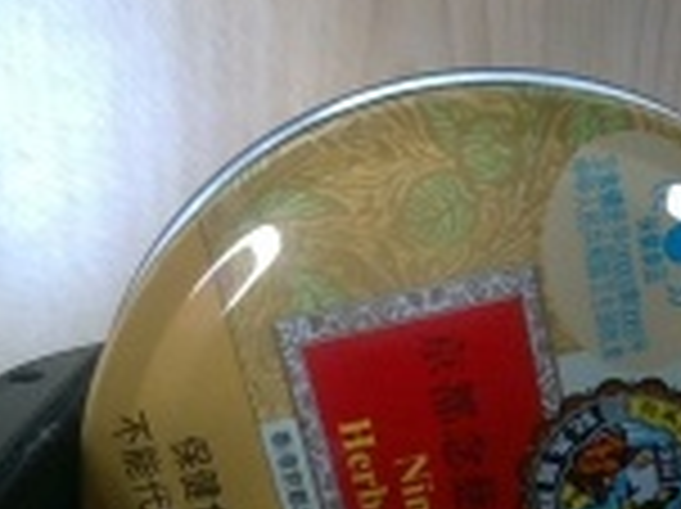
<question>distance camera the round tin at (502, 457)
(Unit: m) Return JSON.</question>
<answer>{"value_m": 0.076}</answer>
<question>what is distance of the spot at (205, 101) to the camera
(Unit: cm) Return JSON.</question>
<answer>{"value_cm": 20.3}</answer>
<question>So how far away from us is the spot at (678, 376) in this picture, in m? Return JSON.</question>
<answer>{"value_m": 0.075}</answer>
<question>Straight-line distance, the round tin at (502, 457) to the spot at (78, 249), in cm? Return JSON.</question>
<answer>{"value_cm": 15.0}</answer>
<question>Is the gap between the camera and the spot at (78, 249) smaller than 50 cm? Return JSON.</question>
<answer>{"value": true}</answer>
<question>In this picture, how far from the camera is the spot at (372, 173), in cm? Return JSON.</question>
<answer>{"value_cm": 7.4}</answer>
